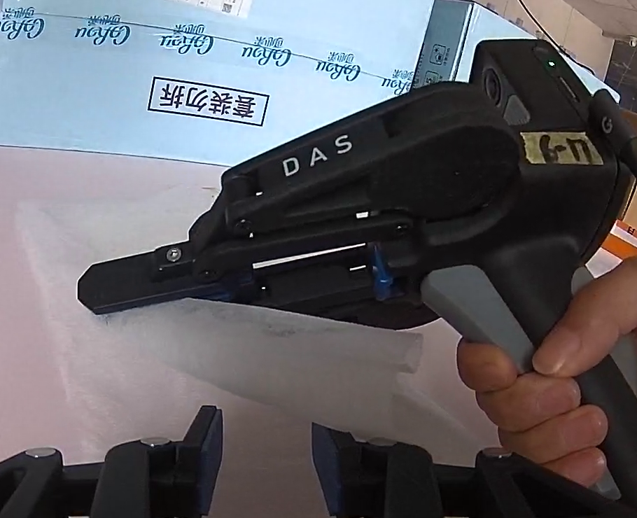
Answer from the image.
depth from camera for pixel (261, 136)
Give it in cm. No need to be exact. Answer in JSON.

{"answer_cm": 58}

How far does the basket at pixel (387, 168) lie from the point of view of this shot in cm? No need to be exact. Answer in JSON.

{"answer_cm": null}

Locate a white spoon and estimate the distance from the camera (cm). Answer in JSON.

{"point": null, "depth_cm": null}

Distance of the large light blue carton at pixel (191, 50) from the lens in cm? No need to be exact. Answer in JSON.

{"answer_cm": 50}

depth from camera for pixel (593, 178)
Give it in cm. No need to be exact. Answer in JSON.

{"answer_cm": 15}

